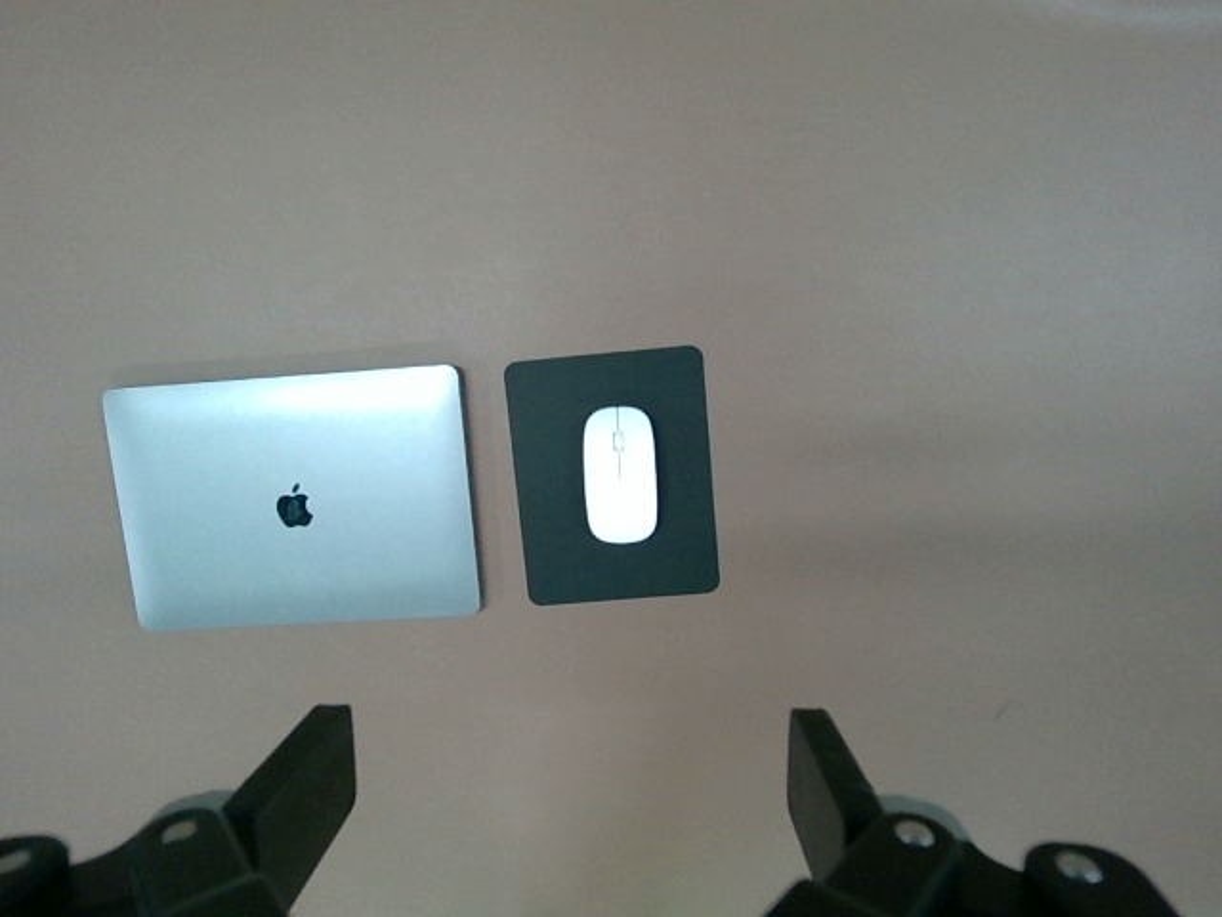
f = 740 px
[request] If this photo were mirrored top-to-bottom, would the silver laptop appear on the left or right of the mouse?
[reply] left
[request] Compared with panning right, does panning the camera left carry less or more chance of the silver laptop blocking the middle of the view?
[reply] more
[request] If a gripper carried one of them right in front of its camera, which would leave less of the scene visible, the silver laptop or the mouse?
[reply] the silver laptop
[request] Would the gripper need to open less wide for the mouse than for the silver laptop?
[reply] yes
